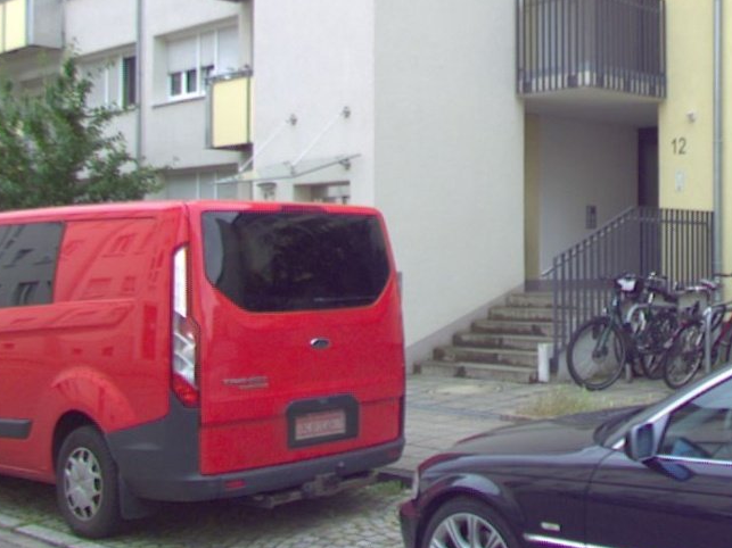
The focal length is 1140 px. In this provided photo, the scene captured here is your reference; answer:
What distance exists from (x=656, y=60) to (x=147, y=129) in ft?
42.5

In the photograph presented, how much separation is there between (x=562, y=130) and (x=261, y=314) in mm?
10847

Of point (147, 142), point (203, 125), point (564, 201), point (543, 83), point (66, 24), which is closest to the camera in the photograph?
point (543, 83)

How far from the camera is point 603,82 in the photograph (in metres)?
13.7

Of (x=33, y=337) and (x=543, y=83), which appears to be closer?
(x=33, y=337)

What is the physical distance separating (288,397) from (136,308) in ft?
3.18

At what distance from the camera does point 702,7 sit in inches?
552

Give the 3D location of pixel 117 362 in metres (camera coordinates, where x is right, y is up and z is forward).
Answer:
(-1.35, -0.47, 6.60)

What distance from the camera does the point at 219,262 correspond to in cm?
648

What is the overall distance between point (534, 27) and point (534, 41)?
8.9 inches

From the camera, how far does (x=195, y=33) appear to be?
23.5 m

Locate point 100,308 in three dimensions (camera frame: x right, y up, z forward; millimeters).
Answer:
(-1484, -183, 6771)

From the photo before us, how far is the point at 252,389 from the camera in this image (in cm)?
649

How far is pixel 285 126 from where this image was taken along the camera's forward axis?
46.1 ft

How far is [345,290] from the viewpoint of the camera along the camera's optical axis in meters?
7.61

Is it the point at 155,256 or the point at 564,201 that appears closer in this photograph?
the point at 155,256

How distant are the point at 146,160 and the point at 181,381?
732 inches

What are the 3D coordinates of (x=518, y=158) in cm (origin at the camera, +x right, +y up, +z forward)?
(197, 144, 1444)

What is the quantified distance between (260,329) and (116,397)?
86 centimetres

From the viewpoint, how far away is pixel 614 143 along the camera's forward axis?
1736 cm

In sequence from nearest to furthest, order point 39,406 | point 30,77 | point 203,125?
point 39,406 < point 203,125 < point 30,77

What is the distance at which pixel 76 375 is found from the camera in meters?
6.91

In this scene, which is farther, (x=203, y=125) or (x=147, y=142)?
(x=147, y=142)
